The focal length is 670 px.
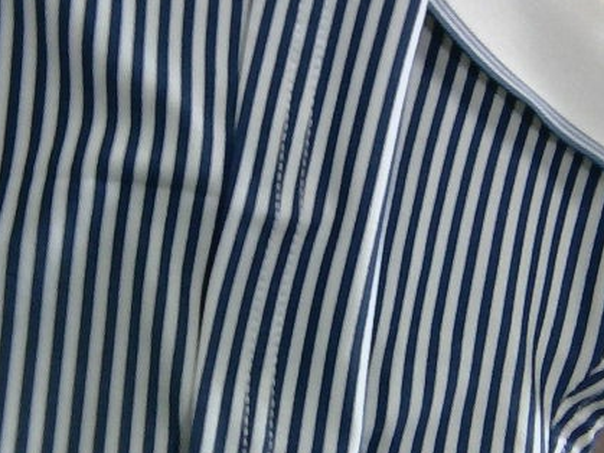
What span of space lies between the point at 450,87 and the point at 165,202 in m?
0.09

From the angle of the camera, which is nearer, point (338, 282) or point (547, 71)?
point (338, 282)

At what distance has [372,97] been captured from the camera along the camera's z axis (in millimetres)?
177

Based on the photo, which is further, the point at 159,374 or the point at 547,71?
the point at 547,71

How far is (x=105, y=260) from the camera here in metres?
0.17

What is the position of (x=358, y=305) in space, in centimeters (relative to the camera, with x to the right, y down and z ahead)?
(1.4, 2.0, 17.3)

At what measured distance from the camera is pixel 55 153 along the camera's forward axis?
0.542ft

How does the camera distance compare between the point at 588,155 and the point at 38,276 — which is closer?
the point at 38,276

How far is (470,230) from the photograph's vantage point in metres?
0.19

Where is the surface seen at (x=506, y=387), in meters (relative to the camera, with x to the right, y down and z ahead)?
(0.058, 0.046, 0.193)

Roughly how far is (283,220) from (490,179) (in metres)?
0.06

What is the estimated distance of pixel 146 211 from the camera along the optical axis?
169 millimetres

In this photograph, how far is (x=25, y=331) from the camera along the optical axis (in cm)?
16.2

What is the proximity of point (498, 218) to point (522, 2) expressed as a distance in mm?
62

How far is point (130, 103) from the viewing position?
6.66 inches

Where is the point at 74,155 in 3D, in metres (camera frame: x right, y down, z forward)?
(-0.058, -0.018, 0.166)

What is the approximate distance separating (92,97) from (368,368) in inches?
4.09

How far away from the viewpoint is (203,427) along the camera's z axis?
0.547 feet

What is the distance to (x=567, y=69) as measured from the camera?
0.20 metres

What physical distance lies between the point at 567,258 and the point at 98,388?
0.448 ft

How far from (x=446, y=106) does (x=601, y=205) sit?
2.14 inches
